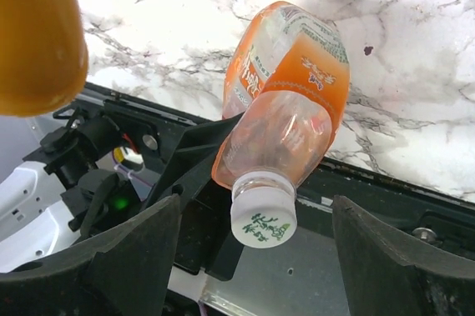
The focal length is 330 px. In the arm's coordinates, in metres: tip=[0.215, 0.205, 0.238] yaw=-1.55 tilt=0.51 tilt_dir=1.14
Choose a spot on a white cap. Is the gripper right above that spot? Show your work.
White cap: at (262, 212)
Where the gripper would land: (255, 203)
Offset right in the image ~ 0.007 m
Offset up in the image ~ 0.004 m
Image right, in the arm's axes = (cos(yaw), sin(yaw)) = (cos(-1.55), sin(-1.55)) = (0.021, -1.000)
Image up, in the arm's axes = (-sin(yaw), cos(yaw)) = (1.000, 0.021)
Move = offset right * image right + offset up * image up = 0.007 * (0.021, -1.000) + 0.004 * (1.000, 0.021) = (0.004, -0.007) m
New position = tip + move = (0.215, 0.205) + (0.004, -0.007) = (0.219, 0.198) m
Distance to move = sqrt(0.004**2 + (-0.007)**2) = 0.008 m
Lined up (within 0.02 m)? 0.008 < 0.02, so yes
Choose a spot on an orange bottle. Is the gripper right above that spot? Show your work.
Orange bottle: at (288, 68)
Where the gripper would land: (255, 203)
Offset right in the image ~ -0.010 m (measured parallel to the ground, though from here the point appears right of the landing spot)
Offset up in the image ~ 0.041 m
Image right, in the arm's axes = (cos(yaw), sin(yaw)) = (cos(-1.55), sin(-1.55)) = (0.021, -1.000)
Image up, in the arm's axes = (-sin(yaw), cos(yaw)) = (1.000, 0.021)
Move = offset right * image right + offset up * image up = -0.010 * (0.021, -1.000) + 0.041 * (1.000, 0.021) = (0.041, 0.011) m
New position = tip + move = (0.215, 0.205) + (0.041, 0.011) = (0.256, 0.216) m
Distance to move = sqrt(0.041**2 + 0.011**2) = 0.042 m
Lined up (within 0.02 m)? 0.042 >= 0.02, so no
